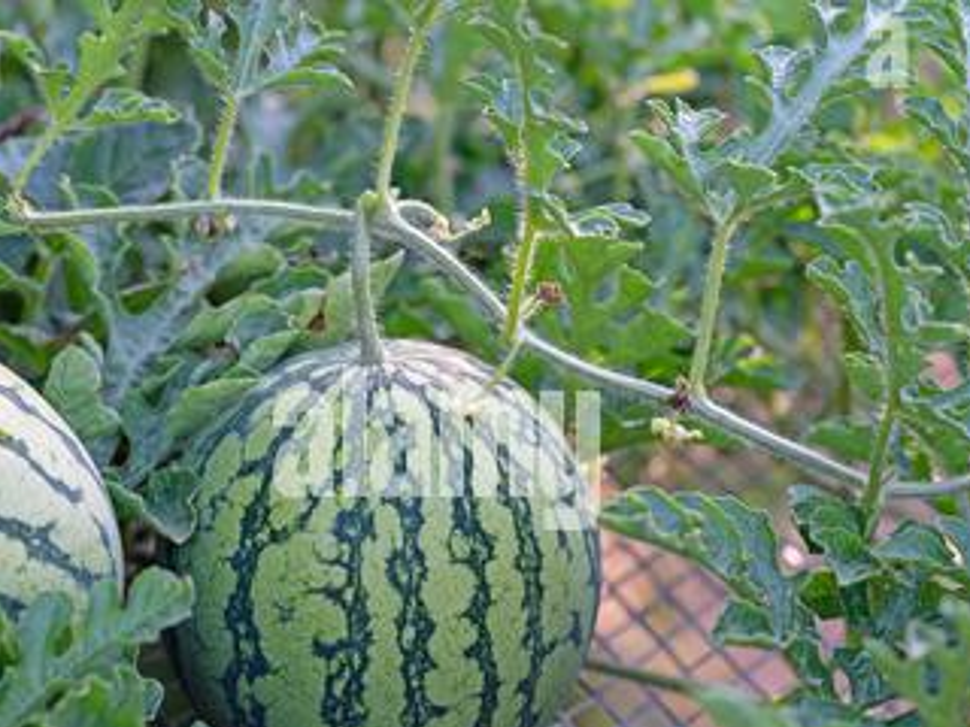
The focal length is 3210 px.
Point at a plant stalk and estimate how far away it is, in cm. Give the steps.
Pixel: (365, 283)
Endpoints: (362, 195), (368, 365)
Size in pixels = √((368 − 362)² + (365 − 195)²) = 170 px
True size ≈ 8.0 cm
Distance from the camera = focal length × true size / size in pixels = 3210 × 8.0 / 170 = 151.1 cm
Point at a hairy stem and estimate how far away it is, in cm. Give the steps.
Pixel: (710, 304)
Endpoints: (695, 392), (725, 219)
Size in pixels = √((725 − 695)² + (392 − 219)²) = 176 px
True size ≈ 8.2 cm
Distance from the camera = focal length × true size / size in pixels = 3210 × 8.2 / 176 = 149.6 cm
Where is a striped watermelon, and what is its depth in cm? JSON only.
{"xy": [392, 567], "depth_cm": 147.0}
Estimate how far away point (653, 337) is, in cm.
163.9
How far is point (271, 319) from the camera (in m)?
1.589
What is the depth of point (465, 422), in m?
1.498
